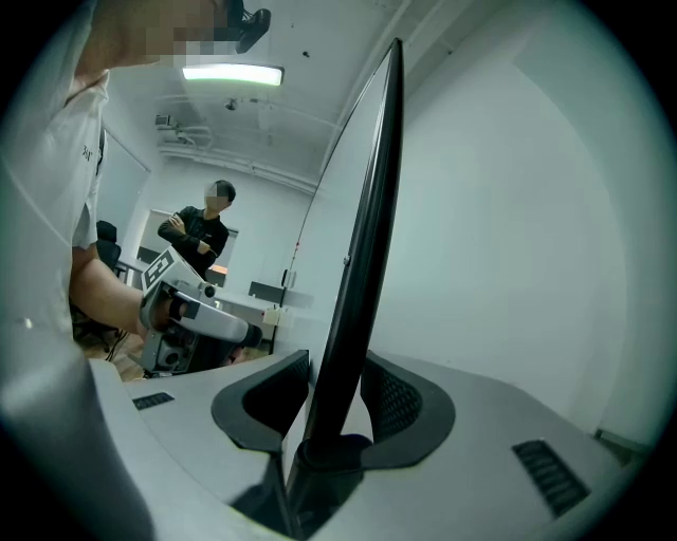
Prompt: Pixel (289, 259) and pixel (245, 344): which one is nearer to the camera?
Response: pixel (245, 344)

Prompt: Q: distance between pixel (218, 330) and pixel (226, 154)?
Response: approx. 3.51 m

Prompt: Less than 0.2 m between the lens and pixel (218, 330)? True or false?
Response: true

Prompt: Pixel (253, 297) is how far from pixel (251, 200)?
Response: approx. 1.74 m

Prompt: Please report the distance between the lens and pixel (251, 200).
Response: approx. 2.56 m

